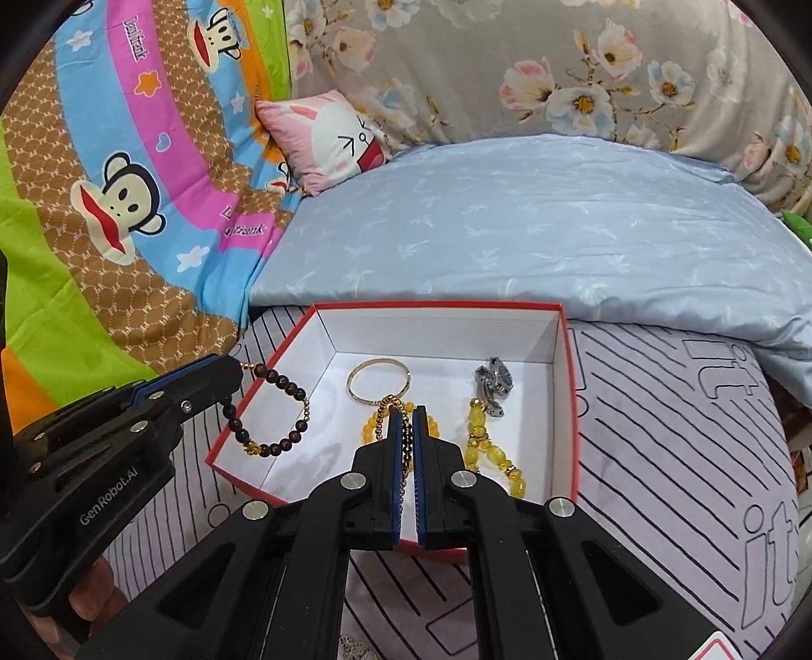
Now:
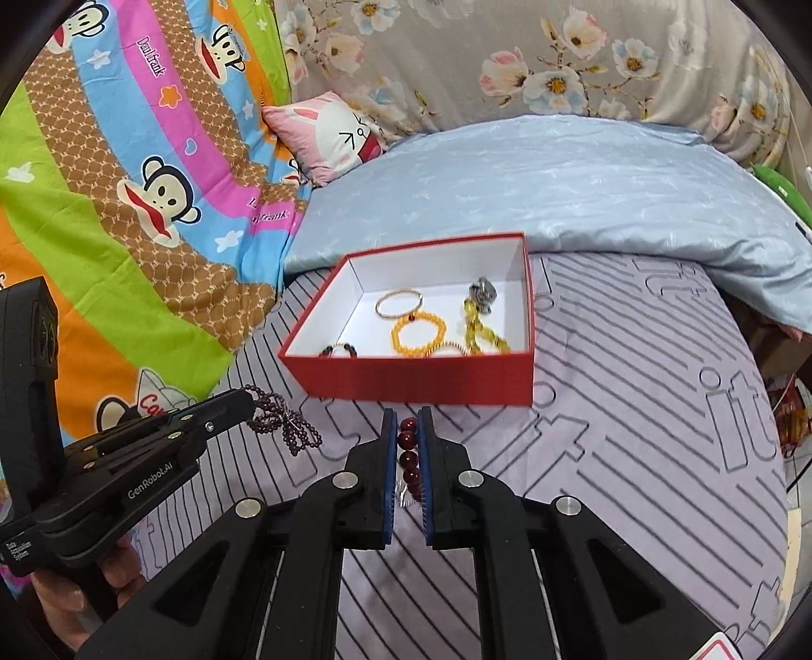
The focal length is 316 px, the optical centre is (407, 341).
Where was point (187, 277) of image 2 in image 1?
[138, 303]
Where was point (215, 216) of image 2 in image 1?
[181, 226]
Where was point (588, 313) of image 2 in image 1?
[631, 427]
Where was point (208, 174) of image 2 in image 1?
[181, 176]
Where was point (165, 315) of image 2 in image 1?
[110, 350]
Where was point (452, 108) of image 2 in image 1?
[466, 119]
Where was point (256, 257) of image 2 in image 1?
[219, 282]
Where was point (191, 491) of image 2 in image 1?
[133, 571]
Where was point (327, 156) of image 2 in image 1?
[321, 161]
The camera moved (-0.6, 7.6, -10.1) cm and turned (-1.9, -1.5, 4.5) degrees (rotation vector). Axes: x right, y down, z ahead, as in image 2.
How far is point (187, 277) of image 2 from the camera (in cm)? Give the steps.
In image 1: (138, 303)
Lens distortion: too large to triangulate
Estimated depth: about 44.5 cm
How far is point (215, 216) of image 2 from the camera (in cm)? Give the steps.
In image 1: (181, 226)
Lens distortion: too large to triangulate
Estimated depth: about 54.8 cm
